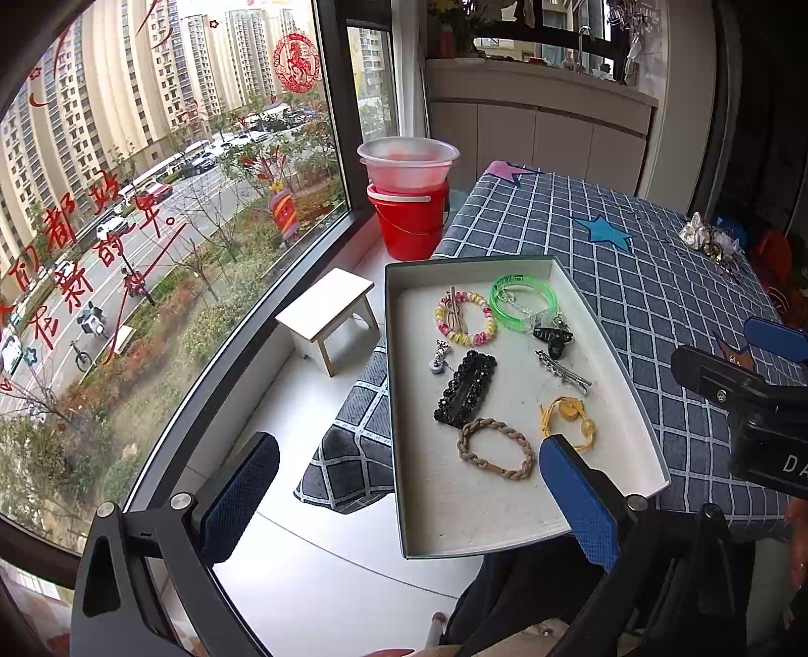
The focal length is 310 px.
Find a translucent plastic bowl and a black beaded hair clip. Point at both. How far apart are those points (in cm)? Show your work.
Translucent plastic bowl: at (410, 165), depth ≈ 94.7 cm
Black beaded hair clip: at (467, 386), depth ≈ 26.0 cm
Gap across the image ≈ 65.7 cm
Depth gap = 94.7 - 26.0 = 68.7 cm
Straight-line distance = √(gap across the image² + depth gap²) = √(65.7² + 68.7²) = 95.1 cm
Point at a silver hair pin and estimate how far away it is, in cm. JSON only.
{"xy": [559, 370], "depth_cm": 26.4}
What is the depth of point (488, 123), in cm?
119.8
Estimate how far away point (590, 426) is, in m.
0.222
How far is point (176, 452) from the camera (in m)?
0.617
